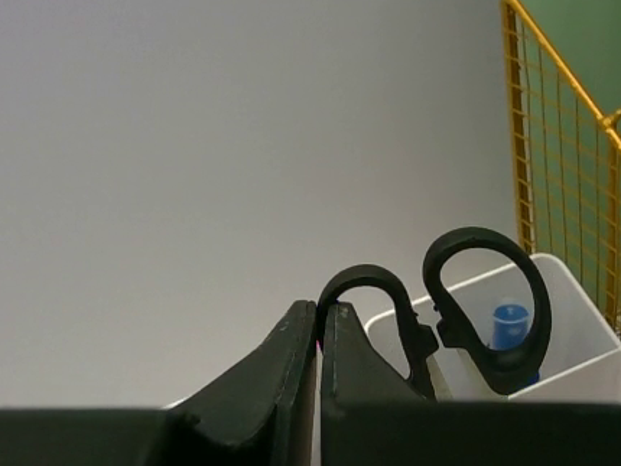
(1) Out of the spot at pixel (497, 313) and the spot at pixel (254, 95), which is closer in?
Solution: The spot at pixel (497, 313)
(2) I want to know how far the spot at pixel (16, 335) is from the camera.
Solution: 13.7 inches
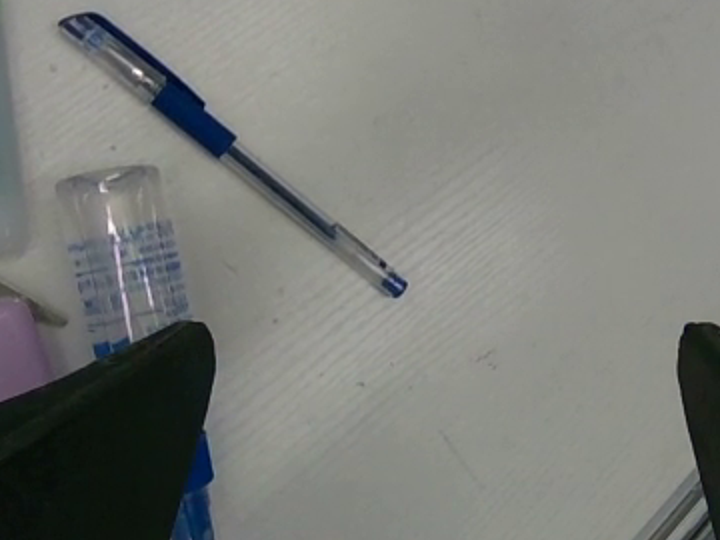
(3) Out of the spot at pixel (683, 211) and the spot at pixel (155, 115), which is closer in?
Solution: The spot at pixel (155, 115)
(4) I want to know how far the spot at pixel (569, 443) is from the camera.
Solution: 13.1 inches
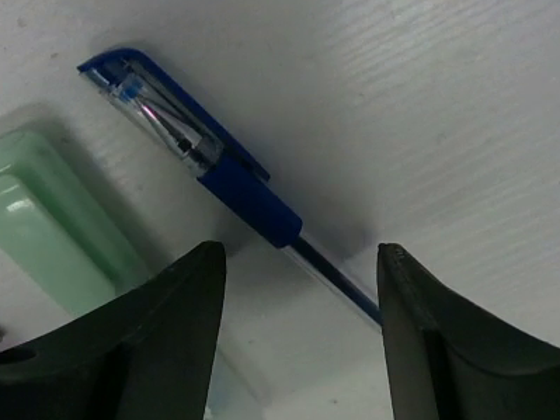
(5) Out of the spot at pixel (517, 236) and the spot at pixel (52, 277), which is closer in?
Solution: The spot at pixel (52, 277)
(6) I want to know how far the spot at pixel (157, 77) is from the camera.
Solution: 4.9 inches
